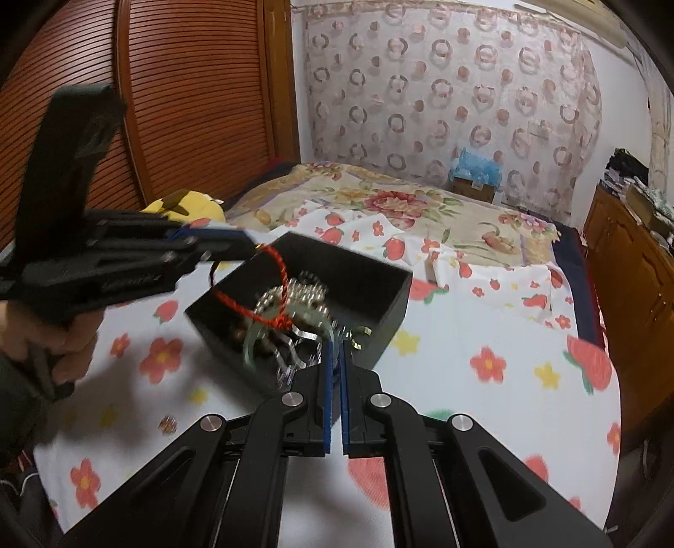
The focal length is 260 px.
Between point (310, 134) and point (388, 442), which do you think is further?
point (310, 134)

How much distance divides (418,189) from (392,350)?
1.125 m

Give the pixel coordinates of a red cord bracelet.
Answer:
(276, 264)

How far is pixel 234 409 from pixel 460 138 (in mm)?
2002

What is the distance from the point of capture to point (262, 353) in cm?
20.2

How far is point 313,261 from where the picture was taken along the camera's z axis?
0.804 feet

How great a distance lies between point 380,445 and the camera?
0.066 m

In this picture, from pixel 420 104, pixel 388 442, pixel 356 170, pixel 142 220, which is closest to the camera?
pixel 388 442

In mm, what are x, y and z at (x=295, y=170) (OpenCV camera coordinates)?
(-205, -576, 1222)

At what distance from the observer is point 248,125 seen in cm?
99.6

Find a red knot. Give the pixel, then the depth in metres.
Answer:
(280, 323), 0.195 metres

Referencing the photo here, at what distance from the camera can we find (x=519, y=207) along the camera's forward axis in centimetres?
150.7

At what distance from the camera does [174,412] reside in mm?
165

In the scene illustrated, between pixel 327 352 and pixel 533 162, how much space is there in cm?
200.8

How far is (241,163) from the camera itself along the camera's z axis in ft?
3.447

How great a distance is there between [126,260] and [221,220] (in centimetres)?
67.7

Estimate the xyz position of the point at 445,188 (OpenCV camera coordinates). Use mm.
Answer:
(849, -738, 1781)

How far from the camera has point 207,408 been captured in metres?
0.171

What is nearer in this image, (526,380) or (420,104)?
(526,380)
